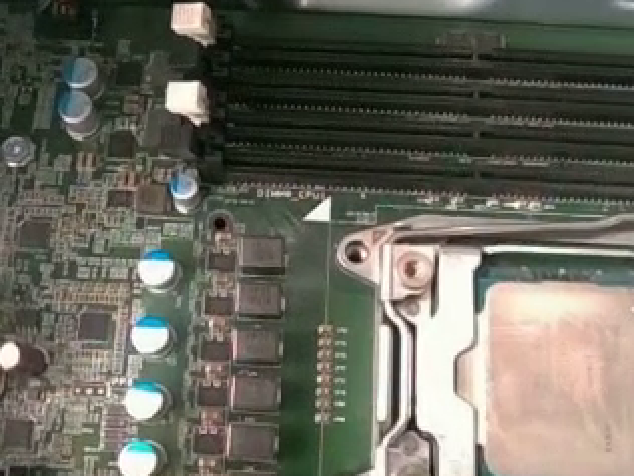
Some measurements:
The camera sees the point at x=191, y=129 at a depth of 17.6 cm.
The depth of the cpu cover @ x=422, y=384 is 17.2 cm.
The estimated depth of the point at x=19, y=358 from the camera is 16.5 cm.
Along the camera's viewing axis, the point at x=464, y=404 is 17.0 cm out.
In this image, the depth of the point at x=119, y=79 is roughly 19.6 cm.
